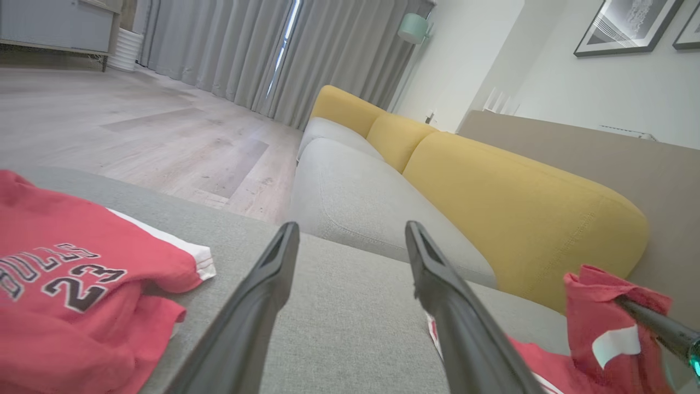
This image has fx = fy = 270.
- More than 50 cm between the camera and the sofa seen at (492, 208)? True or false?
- true
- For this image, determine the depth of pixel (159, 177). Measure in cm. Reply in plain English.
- In this image, the depth of pixel (159, 177) is roughly 107.3 cm.
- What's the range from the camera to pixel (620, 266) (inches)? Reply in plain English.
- Along the camera's viewing axis, pixel (620, 266) is 27.4 in out.
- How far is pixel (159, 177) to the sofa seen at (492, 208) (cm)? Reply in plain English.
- The distance of pixel (159, 177) from the sofa seen at (492, 208) is about 128.6 cm.
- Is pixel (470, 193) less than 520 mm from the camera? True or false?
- false
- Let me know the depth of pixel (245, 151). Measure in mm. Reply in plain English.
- In camera coordinates, pixel (245, 151) has a depth of 1818 mm.
